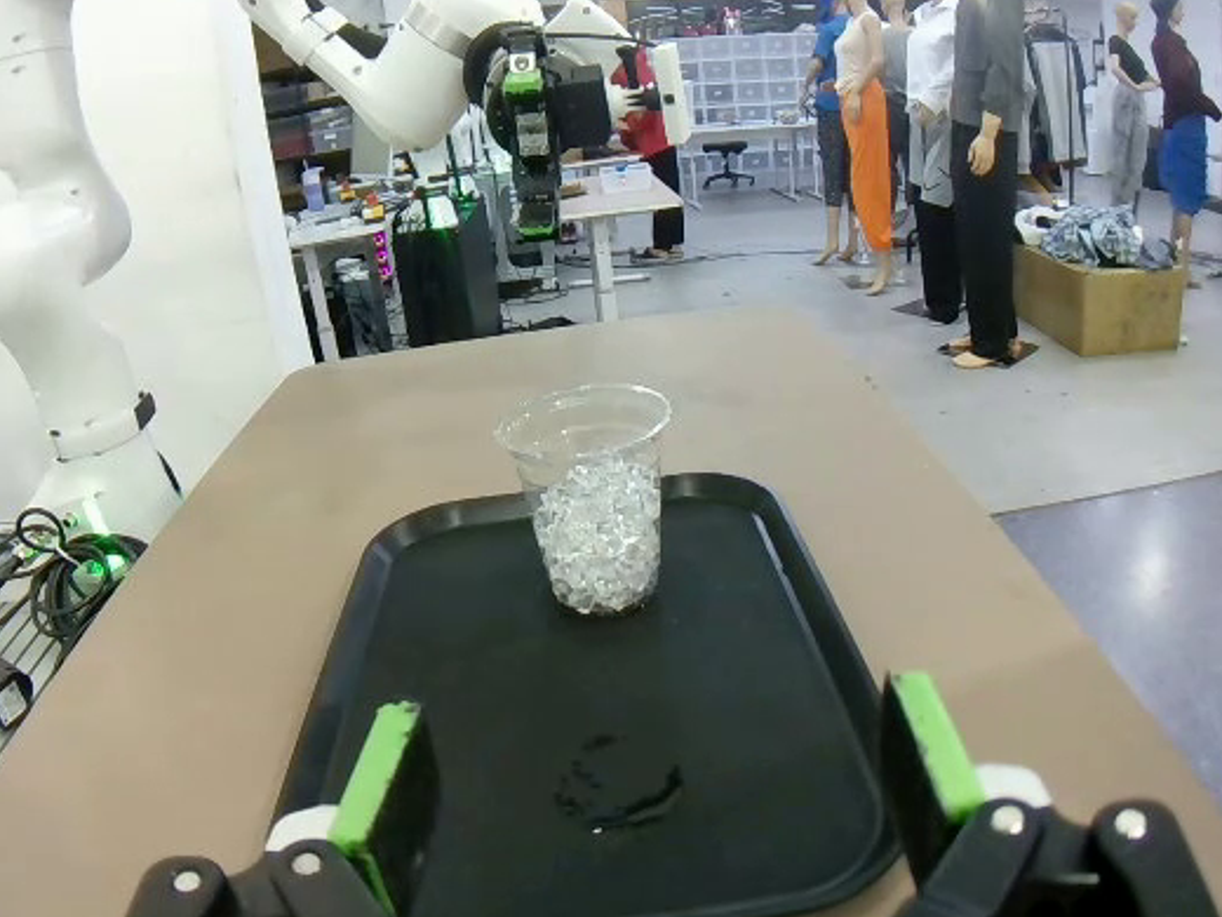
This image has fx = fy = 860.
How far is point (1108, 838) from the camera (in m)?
0.078
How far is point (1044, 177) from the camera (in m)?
4.100
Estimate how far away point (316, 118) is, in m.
4.559
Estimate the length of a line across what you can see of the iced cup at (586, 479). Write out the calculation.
Real span ~ 11.7 cm
Edges: (586, 386), (586, 614)
Span in the image = 614 - 386 = 228 px
